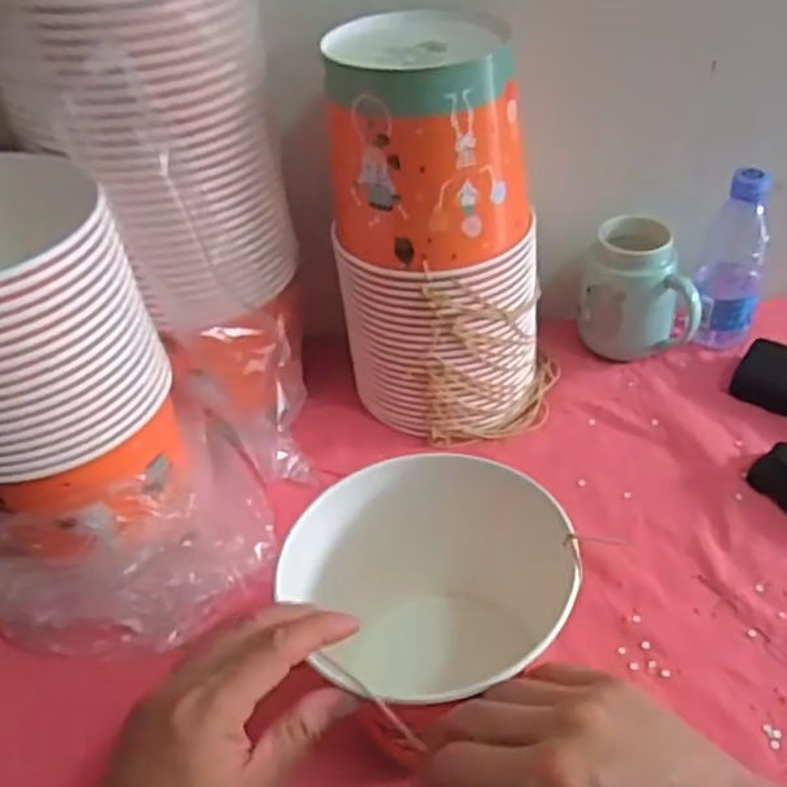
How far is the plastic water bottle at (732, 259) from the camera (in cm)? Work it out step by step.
Endpoints: (745, 167), (717, 349)
Actual size: about 17.0 cm
Size in the image = sqrt((745 - 717)^2 + (349 - 167)^2) = 184 px
Focal length: about 770 px
Depth = focal length * actual size / size in the image = 770 * 17.0 / 184 = 71.1 cm
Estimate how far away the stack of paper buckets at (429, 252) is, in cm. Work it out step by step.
Endpoints: (418, 10), (449, 441)
Actual size: about 34.2 cm
Size in the image = sqrt((449 - 418)^2 + (441 - 10)^2) = 432 px
Depth = focal length * actual size / size in the image = 770 * 34.2 / 432 = 61.0 cm
